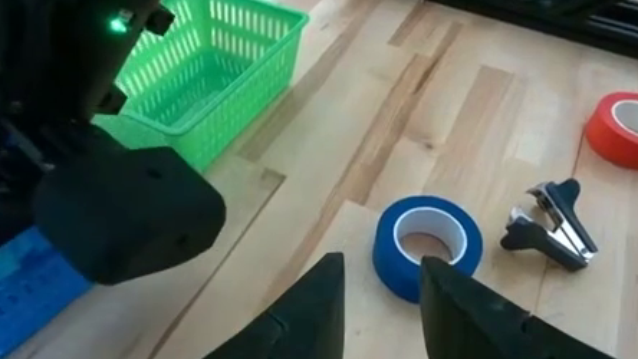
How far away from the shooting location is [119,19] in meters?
0.168

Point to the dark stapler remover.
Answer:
(552,223)

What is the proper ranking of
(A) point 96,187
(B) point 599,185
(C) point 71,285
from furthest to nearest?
1. (B) point 599,185
2. (C) point 71,285
3. (A) point 96,187

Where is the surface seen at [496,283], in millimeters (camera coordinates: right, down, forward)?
(106, 62, 270)

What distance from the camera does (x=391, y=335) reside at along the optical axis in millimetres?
249

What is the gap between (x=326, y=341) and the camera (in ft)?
0.236

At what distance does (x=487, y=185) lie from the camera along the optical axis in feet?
1.050

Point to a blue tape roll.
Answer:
[430, 246]

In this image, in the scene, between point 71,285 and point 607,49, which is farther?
point 607,49

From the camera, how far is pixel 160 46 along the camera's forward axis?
372mm

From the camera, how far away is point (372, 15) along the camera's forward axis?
46.3 cm

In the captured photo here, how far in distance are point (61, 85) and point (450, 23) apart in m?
0.383

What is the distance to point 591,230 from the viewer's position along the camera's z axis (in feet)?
0.973

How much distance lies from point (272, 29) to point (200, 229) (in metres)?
0.240

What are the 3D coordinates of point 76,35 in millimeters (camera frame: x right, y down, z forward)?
(-82, -49, 163)

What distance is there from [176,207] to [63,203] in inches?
1.33

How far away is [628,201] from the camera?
1.027 feet

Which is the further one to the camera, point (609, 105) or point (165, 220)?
point (609, 105)

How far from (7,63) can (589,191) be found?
0.338 m

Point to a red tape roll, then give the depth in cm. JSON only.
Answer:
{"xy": [634, 128], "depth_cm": 34.4}
